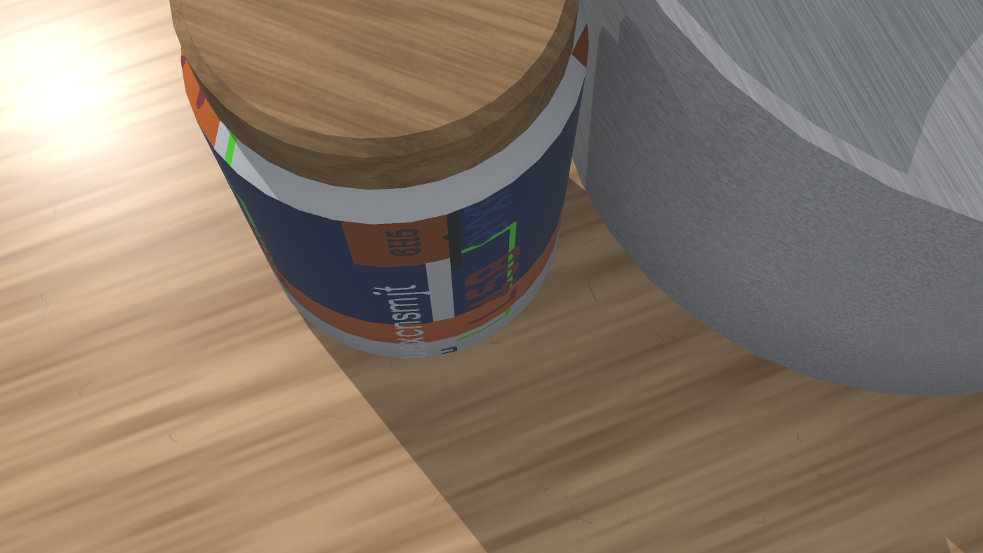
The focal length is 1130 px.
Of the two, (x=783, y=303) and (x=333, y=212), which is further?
(x=783, y=303)

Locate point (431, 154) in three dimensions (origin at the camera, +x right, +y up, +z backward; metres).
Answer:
(-0.009, 0.018, -0.162)

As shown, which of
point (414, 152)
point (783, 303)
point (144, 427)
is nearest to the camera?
point (414, 152)

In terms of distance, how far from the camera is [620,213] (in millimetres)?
250

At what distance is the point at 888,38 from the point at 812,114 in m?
0.030

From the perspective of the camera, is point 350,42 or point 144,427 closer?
point 350,42

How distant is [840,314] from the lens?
0.703 feet

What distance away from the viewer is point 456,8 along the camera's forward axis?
0.166 m

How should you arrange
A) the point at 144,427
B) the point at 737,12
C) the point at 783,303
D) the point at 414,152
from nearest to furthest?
the point at 414,152 → the point at 783,303 → the point at 144,427 → the point at 737,12

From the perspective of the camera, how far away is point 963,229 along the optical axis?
16.7 cm

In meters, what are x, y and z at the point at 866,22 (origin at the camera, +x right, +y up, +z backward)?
(0.093, 0.063, -0.280)

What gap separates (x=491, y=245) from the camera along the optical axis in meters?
0.199

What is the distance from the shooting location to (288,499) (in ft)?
0.797

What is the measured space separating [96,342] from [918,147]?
197 millimetres

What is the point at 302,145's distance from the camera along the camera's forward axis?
0.160 meters

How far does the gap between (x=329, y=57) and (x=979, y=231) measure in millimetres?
99

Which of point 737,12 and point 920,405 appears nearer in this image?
point 920,405

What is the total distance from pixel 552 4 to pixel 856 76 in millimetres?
135

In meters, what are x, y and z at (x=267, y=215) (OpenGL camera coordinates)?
(-0.038, 0.010, -0.190)

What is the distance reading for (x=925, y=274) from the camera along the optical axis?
185 millimetres

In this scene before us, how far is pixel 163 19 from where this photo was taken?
28.4 centimetres

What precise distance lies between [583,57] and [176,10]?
0.065m

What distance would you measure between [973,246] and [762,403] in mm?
87
